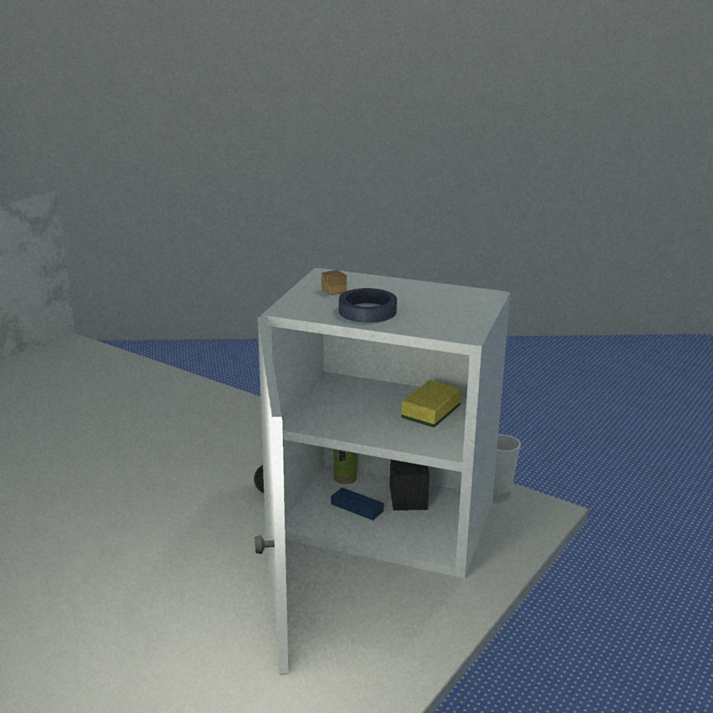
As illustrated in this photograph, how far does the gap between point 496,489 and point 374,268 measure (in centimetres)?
237.3

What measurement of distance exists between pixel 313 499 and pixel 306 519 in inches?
2.73

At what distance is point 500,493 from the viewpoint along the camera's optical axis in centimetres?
192.5

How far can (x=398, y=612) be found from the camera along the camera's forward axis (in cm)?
159.2

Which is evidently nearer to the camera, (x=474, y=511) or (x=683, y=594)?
(x=474, y=511)

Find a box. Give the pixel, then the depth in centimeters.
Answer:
(408, 485), 181.2 centimeters

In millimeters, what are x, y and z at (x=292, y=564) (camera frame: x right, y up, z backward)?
(-115, -376, -1708)

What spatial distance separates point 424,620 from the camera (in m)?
1.574

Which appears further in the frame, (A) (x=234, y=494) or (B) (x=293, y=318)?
(A) (x=234, y=494)

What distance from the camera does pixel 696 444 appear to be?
3475 mm

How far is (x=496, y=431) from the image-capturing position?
5.896 ft

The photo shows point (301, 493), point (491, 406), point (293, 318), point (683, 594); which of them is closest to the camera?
point (293, 318)

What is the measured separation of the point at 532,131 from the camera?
13.029 feet

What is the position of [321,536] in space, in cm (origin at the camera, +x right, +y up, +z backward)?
(-6.6, -33.5, -175.6)

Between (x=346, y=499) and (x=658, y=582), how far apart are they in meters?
1.335

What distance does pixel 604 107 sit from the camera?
3.944 meters

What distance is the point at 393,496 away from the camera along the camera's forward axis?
71.96 inches

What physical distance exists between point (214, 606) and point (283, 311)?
1.687 ft
